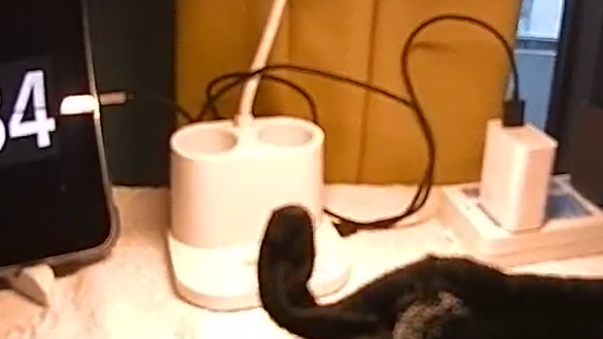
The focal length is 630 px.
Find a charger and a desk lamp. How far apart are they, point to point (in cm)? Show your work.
Charger: pixel (521, 155), depth: about 36.3 cm
Desk lamp: pixel (246, 168), depth: about 34.9 cm
Offset across the image: about 15.8 cm
Depth offset = 36.3 - 34.9 = 1.4 cm
Straight-line distance = sqrt(offset across the image^2 + depth offset^2) = sqrt(15.8^2 + 1.4^2) = 15.9 cm
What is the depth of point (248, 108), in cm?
36.5
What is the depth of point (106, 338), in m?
0.295
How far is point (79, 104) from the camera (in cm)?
33.7
